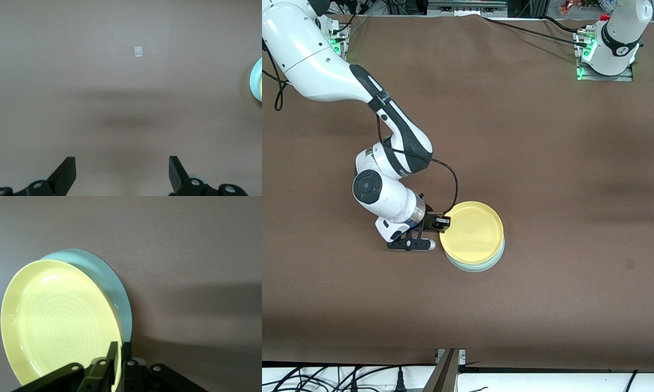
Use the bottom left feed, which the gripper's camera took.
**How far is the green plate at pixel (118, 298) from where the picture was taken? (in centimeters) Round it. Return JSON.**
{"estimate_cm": 18}

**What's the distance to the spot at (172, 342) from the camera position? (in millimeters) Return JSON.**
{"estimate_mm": 173}

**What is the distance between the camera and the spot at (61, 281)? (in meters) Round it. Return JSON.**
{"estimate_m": 0.20}

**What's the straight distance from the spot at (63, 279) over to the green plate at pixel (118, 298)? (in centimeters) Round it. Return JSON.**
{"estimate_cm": 8}

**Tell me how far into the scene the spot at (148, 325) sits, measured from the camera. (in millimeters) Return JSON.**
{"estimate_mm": 181}

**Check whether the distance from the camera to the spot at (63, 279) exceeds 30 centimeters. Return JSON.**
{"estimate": false}

